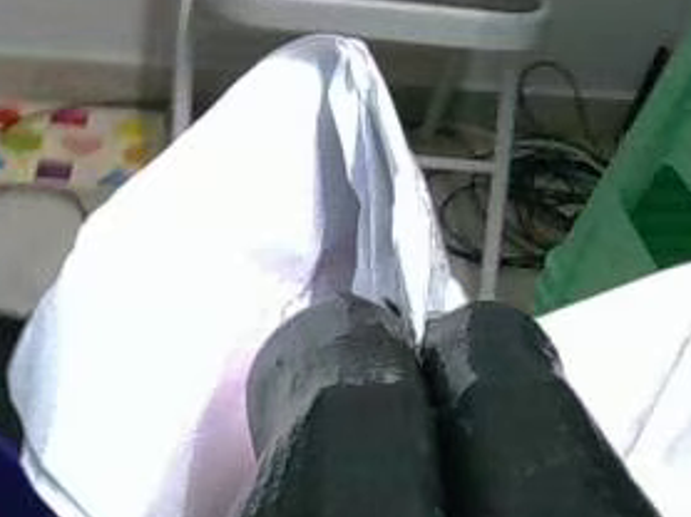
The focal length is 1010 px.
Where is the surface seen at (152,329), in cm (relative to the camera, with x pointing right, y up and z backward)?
(-2.2, -0.8, -11.5)

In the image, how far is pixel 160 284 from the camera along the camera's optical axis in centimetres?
11.6

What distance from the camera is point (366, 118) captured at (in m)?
0.12

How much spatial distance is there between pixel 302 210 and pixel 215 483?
0.03 metres

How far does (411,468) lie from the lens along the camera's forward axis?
6.5 centimetres

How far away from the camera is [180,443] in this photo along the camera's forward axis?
0.11 m

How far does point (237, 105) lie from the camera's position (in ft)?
0.42

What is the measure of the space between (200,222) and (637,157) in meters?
0.94

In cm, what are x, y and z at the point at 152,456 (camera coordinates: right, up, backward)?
(-2.2, -2.2, -11.2)

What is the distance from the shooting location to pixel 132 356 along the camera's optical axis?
114 millimetres

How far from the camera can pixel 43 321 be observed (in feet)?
0.40

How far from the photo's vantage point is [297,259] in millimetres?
118

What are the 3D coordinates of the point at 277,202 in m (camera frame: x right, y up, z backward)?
(-0.008, 0.006, -0.118)

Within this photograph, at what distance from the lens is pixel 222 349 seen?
0.12 m

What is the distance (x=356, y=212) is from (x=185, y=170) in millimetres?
23
